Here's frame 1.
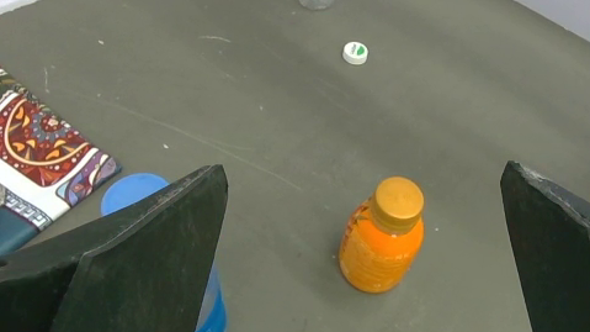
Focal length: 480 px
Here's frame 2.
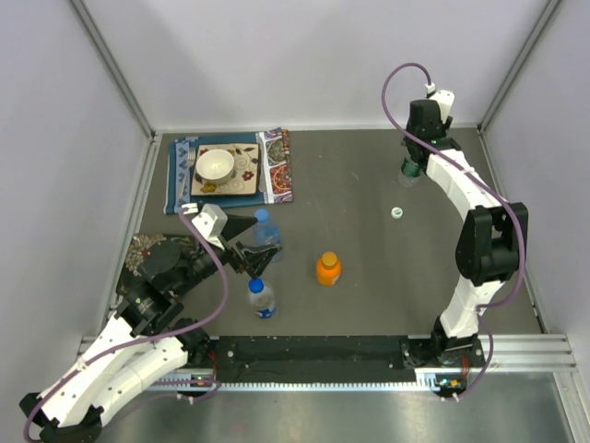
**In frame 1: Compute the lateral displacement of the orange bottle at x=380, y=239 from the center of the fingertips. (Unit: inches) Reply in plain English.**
Something like 0.6in right.

